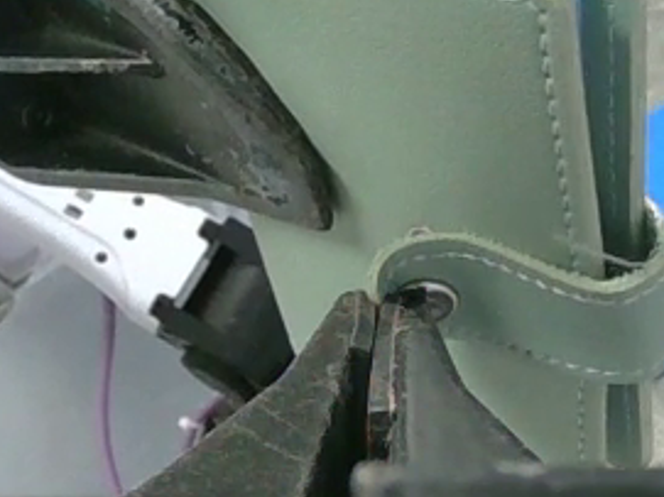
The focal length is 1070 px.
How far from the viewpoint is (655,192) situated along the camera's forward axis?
0.603 m

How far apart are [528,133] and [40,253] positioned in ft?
2.647

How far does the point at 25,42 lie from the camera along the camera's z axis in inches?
7.58

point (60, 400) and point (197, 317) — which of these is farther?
point (60, 400)

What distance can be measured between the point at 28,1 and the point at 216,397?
539mm

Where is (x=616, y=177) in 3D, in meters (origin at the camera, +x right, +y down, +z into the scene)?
(0.035, -0.009, 0.128)

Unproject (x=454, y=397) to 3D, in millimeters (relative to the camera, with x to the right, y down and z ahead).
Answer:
(12, 14, 103)

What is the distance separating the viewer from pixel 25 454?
790 millimetres

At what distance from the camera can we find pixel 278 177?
16.3cm

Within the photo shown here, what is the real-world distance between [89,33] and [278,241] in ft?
0.156

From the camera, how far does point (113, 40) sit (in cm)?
17.7

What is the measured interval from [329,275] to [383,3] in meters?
0.066

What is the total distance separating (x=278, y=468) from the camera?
0.285 feet

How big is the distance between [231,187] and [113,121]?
0.034 metres

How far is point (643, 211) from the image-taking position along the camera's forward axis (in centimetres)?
13.3

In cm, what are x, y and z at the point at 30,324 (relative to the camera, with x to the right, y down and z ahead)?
(-23.6, 5.9, 87.1)

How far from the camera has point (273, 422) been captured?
98 millimetres

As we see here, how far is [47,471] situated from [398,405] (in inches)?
28.05

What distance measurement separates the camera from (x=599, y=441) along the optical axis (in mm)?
156
